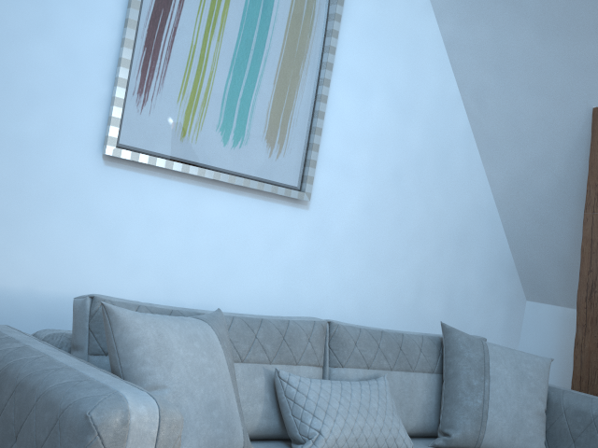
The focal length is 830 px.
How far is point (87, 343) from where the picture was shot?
246 cm

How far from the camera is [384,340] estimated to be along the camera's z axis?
3187 millimetres

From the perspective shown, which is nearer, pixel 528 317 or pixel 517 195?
pixel 517 195

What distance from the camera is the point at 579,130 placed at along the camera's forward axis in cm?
381

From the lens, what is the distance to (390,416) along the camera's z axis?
113 inches

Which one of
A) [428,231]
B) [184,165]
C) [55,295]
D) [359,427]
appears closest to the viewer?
[359,427]

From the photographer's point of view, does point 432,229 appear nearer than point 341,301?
No

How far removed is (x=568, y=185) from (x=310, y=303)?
1.42 meters

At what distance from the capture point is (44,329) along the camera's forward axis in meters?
3.01

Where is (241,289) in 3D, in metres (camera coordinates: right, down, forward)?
(-0.24, 0.28, 3.51)

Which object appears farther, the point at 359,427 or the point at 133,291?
the point at 133,291

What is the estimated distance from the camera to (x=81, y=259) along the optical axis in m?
3.08

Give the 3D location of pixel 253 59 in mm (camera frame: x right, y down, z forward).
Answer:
(-182, -670, 3428)

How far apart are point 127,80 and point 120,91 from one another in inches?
2.0

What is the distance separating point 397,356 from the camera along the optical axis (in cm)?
320

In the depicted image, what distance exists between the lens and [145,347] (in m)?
2.21

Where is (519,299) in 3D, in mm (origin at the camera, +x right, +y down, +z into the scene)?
(1264, 432, 4684)

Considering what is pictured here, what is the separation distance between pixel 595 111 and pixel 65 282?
93.5 inches

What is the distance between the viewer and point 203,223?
11.1ft

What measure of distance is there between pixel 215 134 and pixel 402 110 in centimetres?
108

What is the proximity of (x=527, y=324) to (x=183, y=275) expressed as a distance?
2270 millimetres

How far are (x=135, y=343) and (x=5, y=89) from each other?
1.16 m

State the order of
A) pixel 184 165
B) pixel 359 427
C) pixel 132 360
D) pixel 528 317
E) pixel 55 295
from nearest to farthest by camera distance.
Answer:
pixel 132 360 → pixel 359 427 → pixel 55 295 → pixel 184 165 → pixel 528 317
